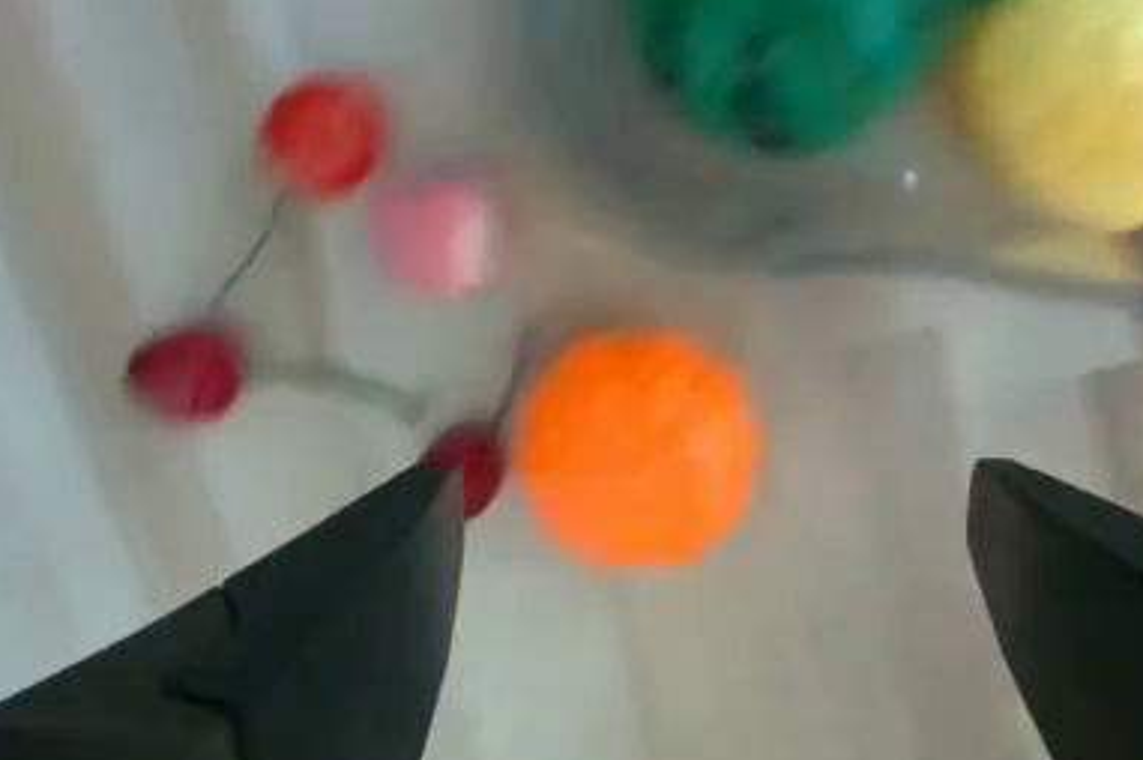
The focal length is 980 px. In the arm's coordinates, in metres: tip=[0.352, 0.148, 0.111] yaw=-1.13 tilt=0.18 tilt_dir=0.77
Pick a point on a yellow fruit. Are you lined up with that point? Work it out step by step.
Yellow fruit: pixel (1108, 76)
Spot straight below the gripper: (731, 322)
Offset right in the picture ≈ 0.063 m
Offset up in the picture ≈ 0.051 m
Picture right, in the arm's axes = (cos(yaw), sin(yaw)) = (cos(-1.13), sin(-1.13)) = (0.427, -0.904)
Picture up, in the arm's axes = (-sin(yaw), cos(yaw)) = (0.904, 0.427)
Move = offset right × picture right + offset up × picture up = 0.063 × (0.427, -0.904) + 0.051 × (0.904, 0.427) = (0.073, -0.035) m
New position = tip + move = (0.352, 0.148) + (0.073, -0.035) = (0.425, 0.113) m
Distance to move = √(0.073² + (-0.035)²) = 0.081 m
Lined up (within 0.02 m)? 0.081 ≥ 0.02, so no
